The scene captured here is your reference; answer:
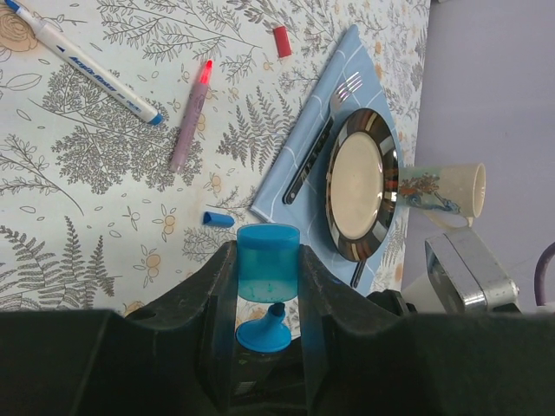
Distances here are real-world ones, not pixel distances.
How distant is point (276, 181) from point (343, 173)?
0.140 m

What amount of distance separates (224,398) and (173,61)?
0.268 meters

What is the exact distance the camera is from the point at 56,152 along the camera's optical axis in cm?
22.5

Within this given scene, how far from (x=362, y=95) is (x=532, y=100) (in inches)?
14.94

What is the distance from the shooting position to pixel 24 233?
8.51 inches

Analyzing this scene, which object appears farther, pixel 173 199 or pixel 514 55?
pixel 514 55

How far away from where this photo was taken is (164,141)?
28.3cm

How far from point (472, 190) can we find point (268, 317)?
506 mm

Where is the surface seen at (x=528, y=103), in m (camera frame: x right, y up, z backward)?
(0.481, 0.201, -0.627)

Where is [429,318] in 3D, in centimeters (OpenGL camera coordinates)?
(1.6, -1.1, -3.4)

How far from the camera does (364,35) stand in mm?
511

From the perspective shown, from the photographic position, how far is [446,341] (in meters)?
0.032

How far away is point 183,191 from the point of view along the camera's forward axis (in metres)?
0.302

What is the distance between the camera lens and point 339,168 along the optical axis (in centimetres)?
46.8

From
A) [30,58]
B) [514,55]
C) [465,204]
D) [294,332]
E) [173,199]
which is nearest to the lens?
[30,58]

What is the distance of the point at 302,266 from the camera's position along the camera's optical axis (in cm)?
11.8

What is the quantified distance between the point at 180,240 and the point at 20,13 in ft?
0.624

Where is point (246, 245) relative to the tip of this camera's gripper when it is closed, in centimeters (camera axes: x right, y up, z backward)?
(-0.8, 0.4, 1.5)

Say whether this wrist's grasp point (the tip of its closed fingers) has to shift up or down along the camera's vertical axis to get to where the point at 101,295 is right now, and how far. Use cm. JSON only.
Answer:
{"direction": "down", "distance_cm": 4.6}

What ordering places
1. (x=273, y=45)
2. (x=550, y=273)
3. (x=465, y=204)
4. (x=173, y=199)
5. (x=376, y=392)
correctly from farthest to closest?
(x=550, y=273), (x=465, y=204), (x=273, y=45), (x=173, y=199), (x=376, y=392)

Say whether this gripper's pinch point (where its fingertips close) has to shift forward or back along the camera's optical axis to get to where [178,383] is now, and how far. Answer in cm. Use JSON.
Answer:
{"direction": "back", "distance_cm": 9.1}

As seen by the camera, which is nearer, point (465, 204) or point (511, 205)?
point (465, 204)

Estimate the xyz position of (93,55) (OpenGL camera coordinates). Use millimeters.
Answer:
(-125, 109, -236)

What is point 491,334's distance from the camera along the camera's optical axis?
3.2 centimetres

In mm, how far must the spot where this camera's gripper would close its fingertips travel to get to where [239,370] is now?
84

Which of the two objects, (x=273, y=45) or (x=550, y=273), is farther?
(x=550, y=273)

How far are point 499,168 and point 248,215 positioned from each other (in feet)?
1.832
